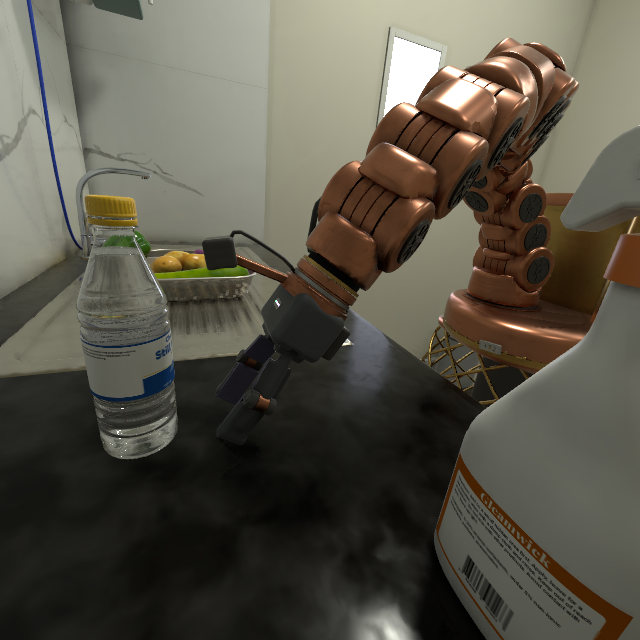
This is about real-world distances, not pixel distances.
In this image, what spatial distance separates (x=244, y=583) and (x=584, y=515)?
0.190 metres

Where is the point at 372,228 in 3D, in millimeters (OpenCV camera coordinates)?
(42, -73, 254)

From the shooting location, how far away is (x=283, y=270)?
1042 mm

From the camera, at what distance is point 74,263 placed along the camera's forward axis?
886 mm

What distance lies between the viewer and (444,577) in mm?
213

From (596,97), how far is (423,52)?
3.487ft

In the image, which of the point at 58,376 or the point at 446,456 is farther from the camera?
the point at 58,376

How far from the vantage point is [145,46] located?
3.672ft

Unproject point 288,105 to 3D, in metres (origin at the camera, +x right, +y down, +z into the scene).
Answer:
(-0.135, -0.917, 1.358)

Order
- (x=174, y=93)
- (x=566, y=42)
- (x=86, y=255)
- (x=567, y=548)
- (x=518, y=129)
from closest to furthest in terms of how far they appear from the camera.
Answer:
(x=567, y=548)
(x=518, y=129)
(x=86, y=255)
(x=174, y=93)
(x=566, y=42)

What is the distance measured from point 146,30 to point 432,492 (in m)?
1.588

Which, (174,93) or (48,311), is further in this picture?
(174,93)

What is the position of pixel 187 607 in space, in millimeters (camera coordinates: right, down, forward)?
(-77, 167, 185)

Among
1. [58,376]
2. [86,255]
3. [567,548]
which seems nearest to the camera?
[567,548]

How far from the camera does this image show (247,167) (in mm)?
1378

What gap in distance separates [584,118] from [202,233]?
7.175ft

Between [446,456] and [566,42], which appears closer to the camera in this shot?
[446,456]

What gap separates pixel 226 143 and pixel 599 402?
149.8cm

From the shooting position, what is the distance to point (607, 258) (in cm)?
73.2

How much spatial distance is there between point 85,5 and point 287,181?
0.842 meters

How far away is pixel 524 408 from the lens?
16.2cm

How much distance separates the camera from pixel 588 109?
177.5cm

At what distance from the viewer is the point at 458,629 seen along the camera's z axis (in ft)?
0.613
